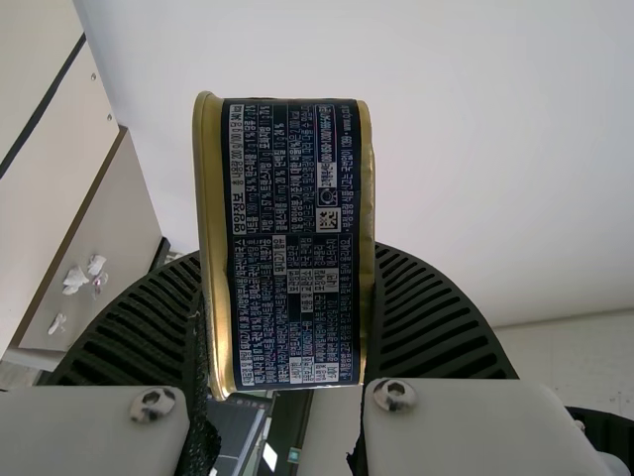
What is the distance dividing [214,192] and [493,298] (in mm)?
1648

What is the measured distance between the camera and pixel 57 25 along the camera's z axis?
593 millimetres

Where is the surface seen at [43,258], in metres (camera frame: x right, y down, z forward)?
(-0.558, 0.054, 0.779)

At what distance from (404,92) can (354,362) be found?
67.4cm

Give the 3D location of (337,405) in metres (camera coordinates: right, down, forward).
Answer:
(0.148, 1.255, 2.791)

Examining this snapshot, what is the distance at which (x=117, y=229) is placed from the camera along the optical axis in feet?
3.714

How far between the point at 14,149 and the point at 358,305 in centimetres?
69.2

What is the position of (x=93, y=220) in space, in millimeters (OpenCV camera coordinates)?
(-558, -28, 958)

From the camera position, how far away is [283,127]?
0.097 m

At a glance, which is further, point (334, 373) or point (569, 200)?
point (569, 200)

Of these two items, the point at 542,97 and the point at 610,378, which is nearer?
the point at 542,97

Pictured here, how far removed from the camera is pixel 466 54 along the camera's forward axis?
609mm

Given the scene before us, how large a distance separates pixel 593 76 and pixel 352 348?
70.6 centimetres

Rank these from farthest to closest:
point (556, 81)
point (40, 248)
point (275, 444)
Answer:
point (275, 444) → point (40, 248) → point (556, 81)

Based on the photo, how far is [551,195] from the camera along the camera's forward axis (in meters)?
0.867

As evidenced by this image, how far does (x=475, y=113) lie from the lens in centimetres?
70.6

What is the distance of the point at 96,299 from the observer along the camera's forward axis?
117.3cm

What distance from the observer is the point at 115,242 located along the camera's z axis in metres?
1.155

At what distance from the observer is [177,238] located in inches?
60.40

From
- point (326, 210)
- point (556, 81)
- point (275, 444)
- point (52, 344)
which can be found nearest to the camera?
point (326, 210)

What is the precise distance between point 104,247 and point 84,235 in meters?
0.152

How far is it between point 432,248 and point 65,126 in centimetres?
100.8

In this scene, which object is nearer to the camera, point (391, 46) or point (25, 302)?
point (391, 46)
